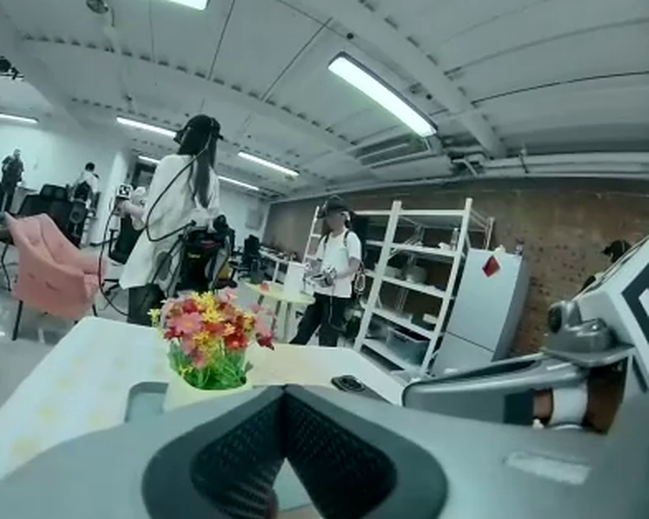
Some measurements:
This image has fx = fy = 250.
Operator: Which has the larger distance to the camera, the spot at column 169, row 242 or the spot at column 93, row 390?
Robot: the spot at column 169, row 242
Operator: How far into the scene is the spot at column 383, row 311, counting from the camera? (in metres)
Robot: The camera is 3.15 m from the spot at column 383, row 311.
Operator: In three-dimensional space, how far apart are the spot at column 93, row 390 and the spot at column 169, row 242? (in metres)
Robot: Around 0.77 m, point to point.
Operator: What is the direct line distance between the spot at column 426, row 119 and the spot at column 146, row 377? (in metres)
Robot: Roughly 2.69 m.
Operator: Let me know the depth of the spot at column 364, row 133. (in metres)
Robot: Approximately 3.41 m.
